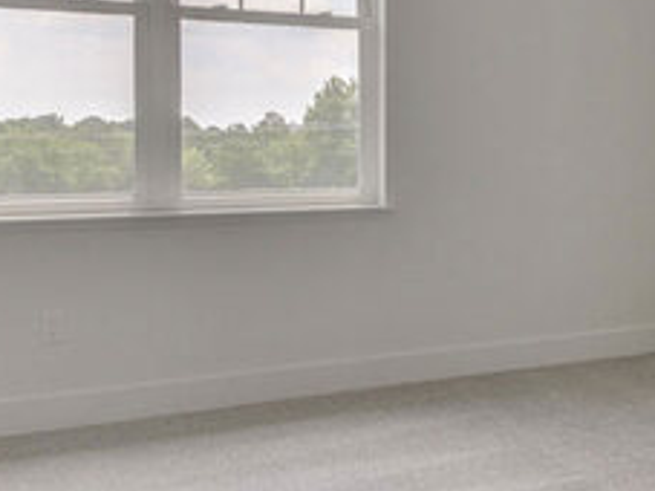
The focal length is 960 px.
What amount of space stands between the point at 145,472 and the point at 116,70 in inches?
58.3

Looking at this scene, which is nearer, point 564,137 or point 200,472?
point 200,472

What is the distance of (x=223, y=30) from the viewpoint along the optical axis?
154 inches

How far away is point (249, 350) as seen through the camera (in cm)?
401

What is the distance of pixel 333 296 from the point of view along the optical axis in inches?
160

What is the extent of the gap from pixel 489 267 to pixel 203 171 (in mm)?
1295

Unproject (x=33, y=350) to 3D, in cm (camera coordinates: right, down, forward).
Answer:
(-101, 36, 380)

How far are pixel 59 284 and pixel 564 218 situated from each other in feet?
6.95

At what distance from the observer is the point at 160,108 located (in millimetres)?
3857

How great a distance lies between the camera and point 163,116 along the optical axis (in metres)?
3.86

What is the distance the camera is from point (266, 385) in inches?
159

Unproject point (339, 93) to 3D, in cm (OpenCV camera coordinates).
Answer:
(6, -65, 411)

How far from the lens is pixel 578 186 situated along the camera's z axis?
4.35m

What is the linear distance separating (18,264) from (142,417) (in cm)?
72

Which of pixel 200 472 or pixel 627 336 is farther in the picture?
pixel 627 336

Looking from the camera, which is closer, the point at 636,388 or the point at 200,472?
the point at 200,472

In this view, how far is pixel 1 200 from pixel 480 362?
79.4 inches

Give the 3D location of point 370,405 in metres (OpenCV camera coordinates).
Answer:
(0.19, 0.62, 3.88)

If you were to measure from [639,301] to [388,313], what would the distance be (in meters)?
1.28

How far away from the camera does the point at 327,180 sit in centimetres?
413

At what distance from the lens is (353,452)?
3369 millimetres
